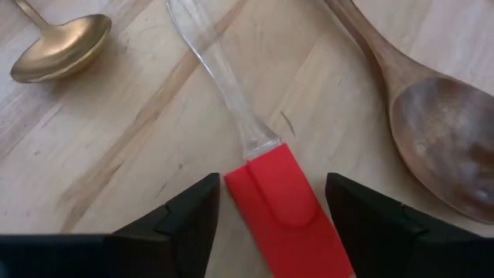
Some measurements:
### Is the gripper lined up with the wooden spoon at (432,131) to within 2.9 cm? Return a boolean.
false

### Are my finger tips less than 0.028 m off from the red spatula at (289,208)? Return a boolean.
true

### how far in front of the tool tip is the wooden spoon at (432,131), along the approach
The wooden spoon at (432,131) is 0.5 cm ahead.

